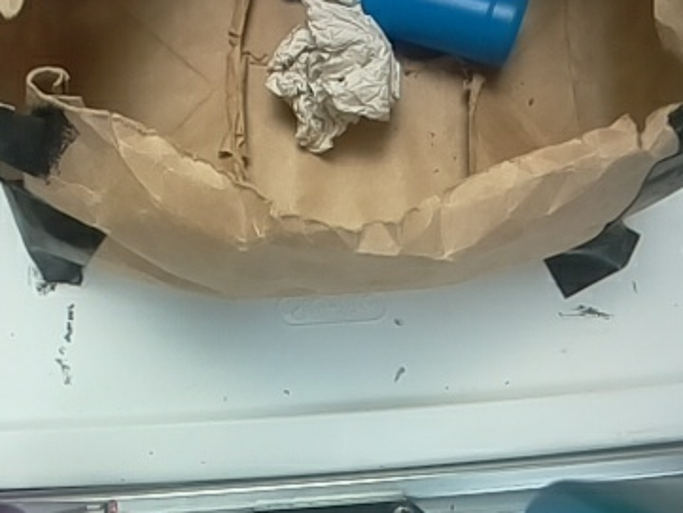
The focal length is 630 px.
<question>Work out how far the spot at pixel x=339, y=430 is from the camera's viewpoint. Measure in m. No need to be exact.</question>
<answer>0.28 m</answer>
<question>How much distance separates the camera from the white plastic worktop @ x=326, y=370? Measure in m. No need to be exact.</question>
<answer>0.28 m</answer>
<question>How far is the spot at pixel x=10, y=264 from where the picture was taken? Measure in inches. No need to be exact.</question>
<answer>11 in</answer>
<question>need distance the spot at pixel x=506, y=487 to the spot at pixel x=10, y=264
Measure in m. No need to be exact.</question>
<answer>0.25 m</answer>
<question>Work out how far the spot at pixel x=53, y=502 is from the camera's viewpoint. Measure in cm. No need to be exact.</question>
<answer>26 cm</answer>
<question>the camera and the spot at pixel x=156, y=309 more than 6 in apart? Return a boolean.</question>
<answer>True</answer>
